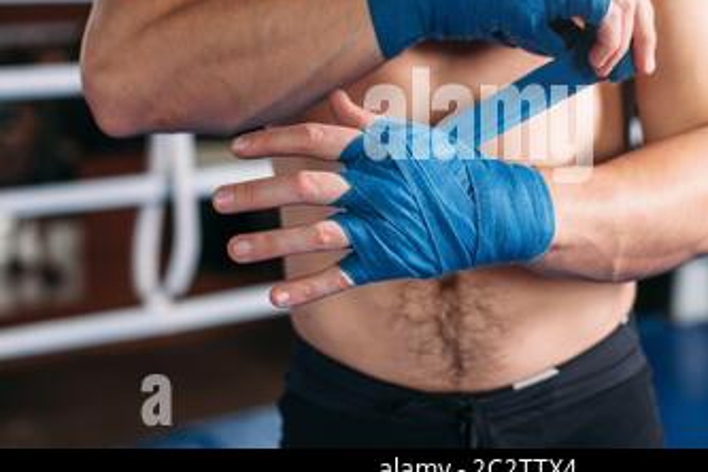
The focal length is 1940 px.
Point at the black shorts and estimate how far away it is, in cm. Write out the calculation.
Location: (487, 415)
Edges: (283, 411), (653, 398)
Span in pixels = sqrt((653 - 283)**2 + (411 - 398)**2) = 370 px
Real span ~ 33.8 cm
Depth = focal length * real span / span in pixels = 1940 * 33.8 / 370 = 177.2 cm
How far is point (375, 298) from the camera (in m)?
1.75
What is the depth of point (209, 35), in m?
1.55
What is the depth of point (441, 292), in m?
1.75
